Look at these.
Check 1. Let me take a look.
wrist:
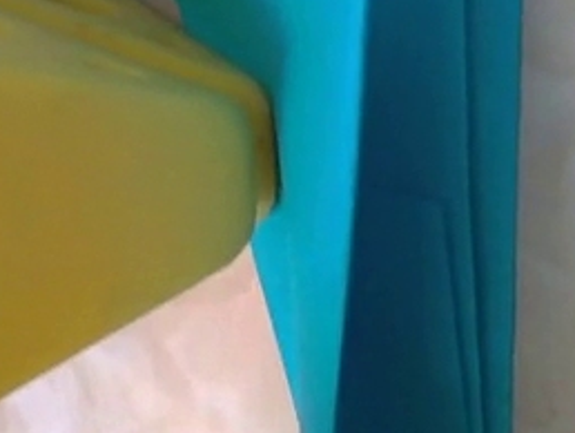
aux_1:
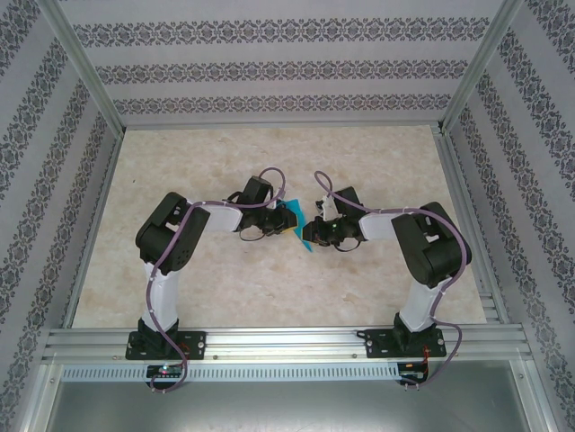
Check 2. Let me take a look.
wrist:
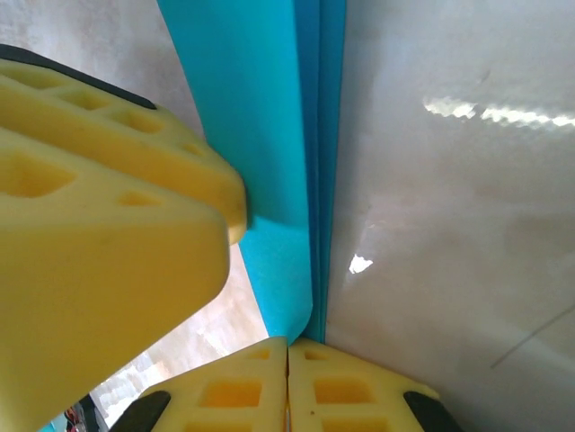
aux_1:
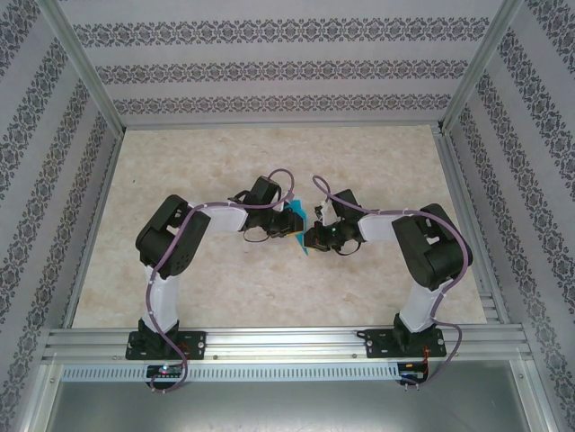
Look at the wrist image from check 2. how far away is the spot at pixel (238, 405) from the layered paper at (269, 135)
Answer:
about 5.5 centimeters
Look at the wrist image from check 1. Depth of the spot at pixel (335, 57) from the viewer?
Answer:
about 7.2 centimeters
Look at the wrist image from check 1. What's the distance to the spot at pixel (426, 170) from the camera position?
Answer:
about 7.4 centimeters
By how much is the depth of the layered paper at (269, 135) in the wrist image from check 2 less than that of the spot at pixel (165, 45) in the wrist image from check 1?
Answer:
2.0 centimeters
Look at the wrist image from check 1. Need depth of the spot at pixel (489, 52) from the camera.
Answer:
about 7.1 centimeters
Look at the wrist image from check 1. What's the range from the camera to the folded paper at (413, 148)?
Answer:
about 7.4 centimeters
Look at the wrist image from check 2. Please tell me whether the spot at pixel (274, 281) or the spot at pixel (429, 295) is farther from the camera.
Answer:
the spot at pixel (274, 281)
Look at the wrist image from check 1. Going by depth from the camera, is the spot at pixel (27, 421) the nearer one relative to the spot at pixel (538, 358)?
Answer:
no
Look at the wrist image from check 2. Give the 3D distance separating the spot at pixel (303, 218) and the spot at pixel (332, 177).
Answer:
about 1.0 centimeters
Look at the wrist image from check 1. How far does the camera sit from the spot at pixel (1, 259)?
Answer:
about 6.7 centimeters
